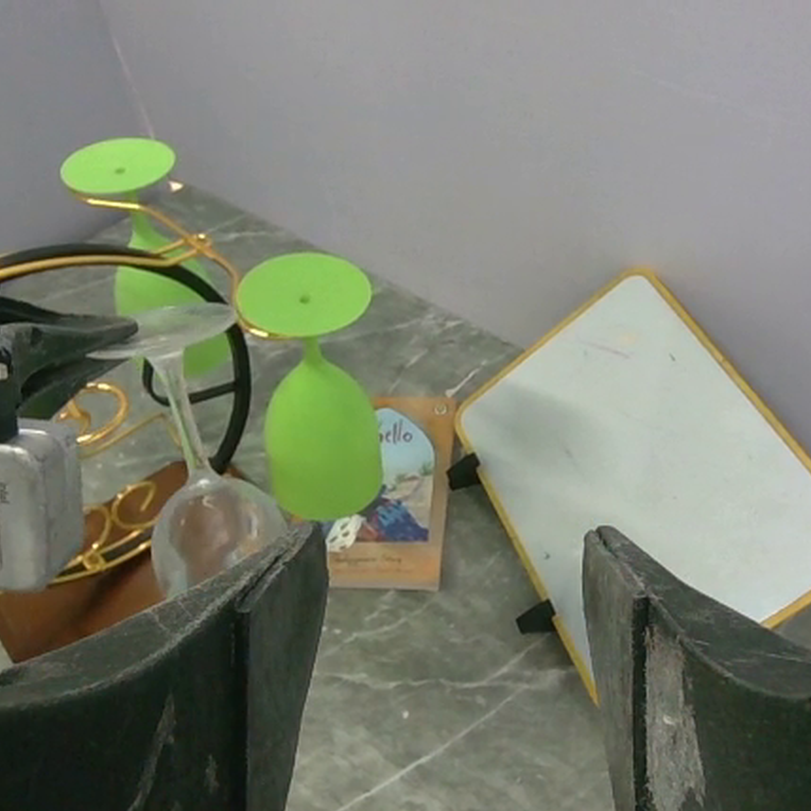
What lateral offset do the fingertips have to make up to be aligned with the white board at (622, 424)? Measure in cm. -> Roughly 10.9 cm to the right for the white board at (622, 424).
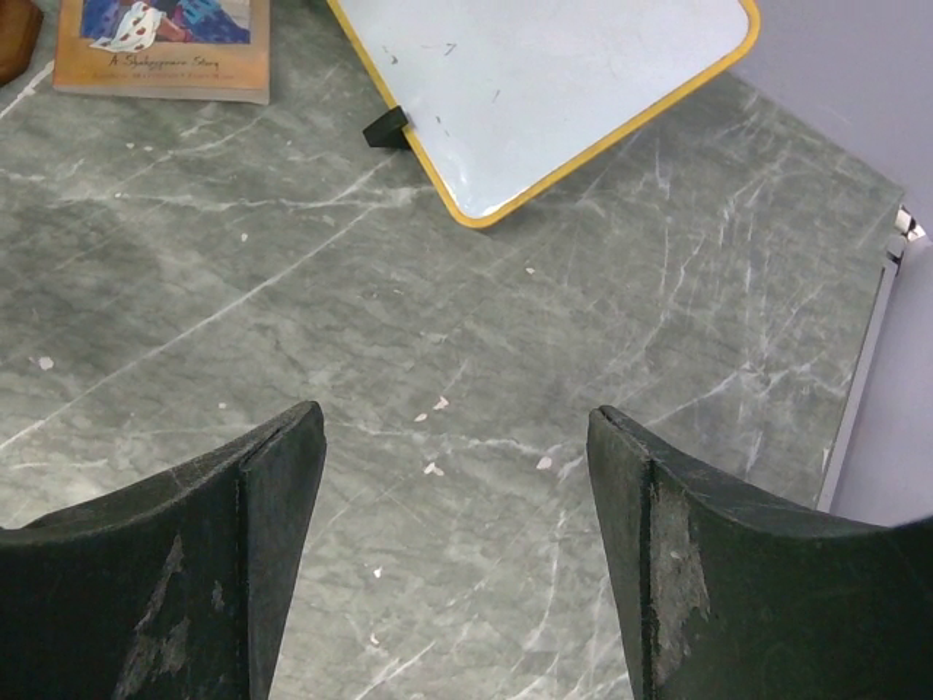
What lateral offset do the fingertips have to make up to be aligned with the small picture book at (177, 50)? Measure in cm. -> Roughly 19.7 cm to the left for the small picture book at (177, 50).
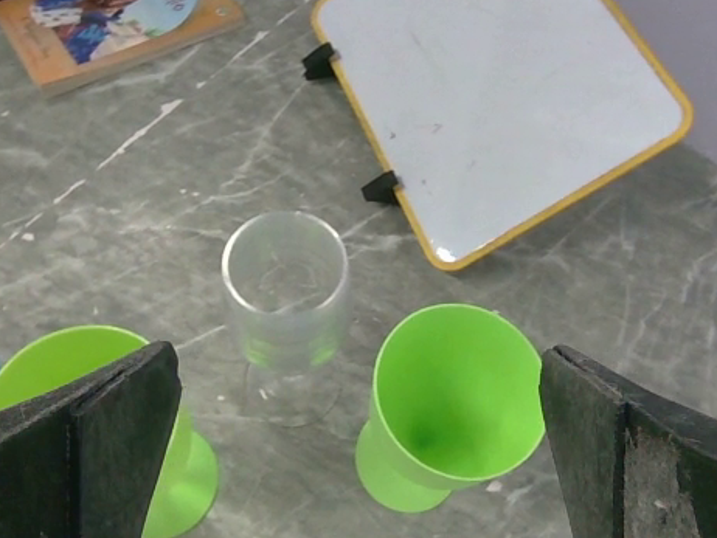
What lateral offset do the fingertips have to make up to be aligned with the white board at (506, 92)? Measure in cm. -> Roughly 9.8 cm to the right for the white board at (506, 92).
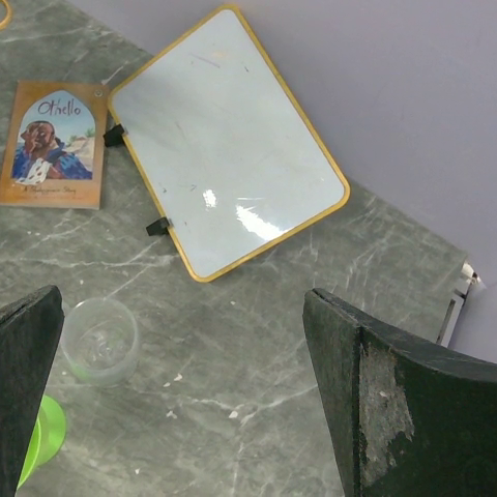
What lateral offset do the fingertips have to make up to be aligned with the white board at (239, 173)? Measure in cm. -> Roughly 5.2 cm to the right for the white board at (239, 173).
